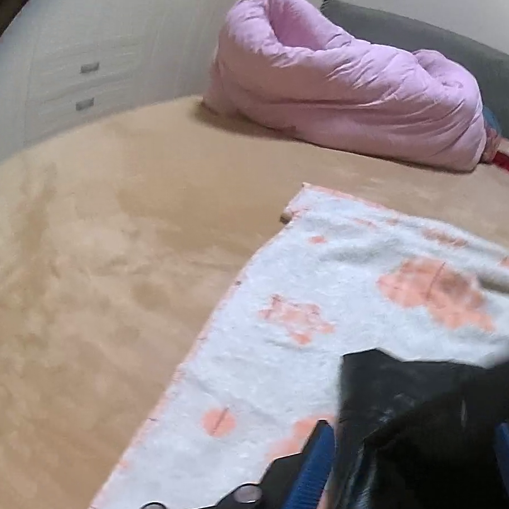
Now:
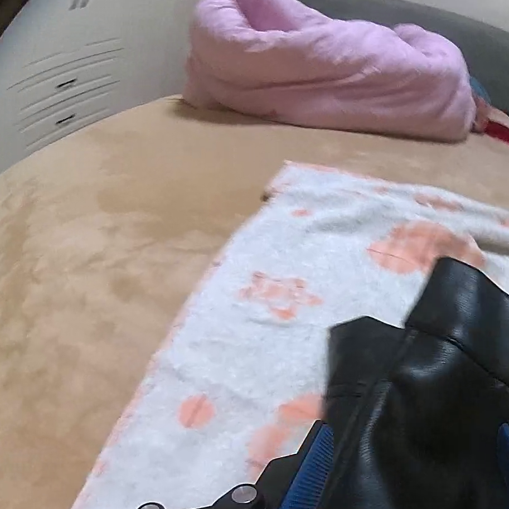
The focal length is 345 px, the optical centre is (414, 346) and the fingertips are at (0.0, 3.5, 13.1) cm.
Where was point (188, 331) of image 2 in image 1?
[211, 346]
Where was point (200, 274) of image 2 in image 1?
[223, 292]
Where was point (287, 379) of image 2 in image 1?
[303, 399]
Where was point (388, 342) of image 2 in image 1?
[395, 374]
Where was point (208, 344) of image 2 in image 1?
[231, 360]
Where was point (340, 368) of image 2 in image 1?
[352, 396]
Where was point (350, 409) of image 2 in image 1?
[360, 433]
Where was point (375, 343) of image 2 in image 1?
[383, 375]
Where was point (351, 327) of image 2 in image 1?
[362, 357]
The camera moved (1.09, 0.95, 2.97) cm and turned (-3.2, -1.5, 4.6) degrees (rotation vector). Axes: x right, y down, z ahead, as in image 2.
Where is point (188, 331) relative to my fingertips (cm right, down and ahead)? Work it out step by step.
Same point in image 1: (211, 346)
Lens distortion: too large to triangulate
Depth by eye ≈ 20.8 cm
Right of the camera ≈ -16.2 cm
Down from the camera ≈ -1.1 cm
From the fingertips = (right, down, depth) − fingertips = (-16.2, -1.1, 20.8) − (0.0, 3.5, 13.1) = (-16.2, -4.6, 7.7) cm
Is that point where the fingertips would close? no
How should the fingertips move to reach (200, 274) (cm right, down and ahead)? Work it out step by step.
Same point in image 1: (223, 292)
Lens distortion: too large to triangulate
Depth by eye ≈ 25.1 cm
Right of the camera ≈ -18.4 cm
Down from the camera ≈ -6.2 cm
From the fingertips = (right, down, depth) − fingertips = (-18.4, -6.2, 25.1) − (0.0, 3.5, 13.1) = (-18.4, -9.7, 12.0) cm
Is that point where the fingertips would close? no
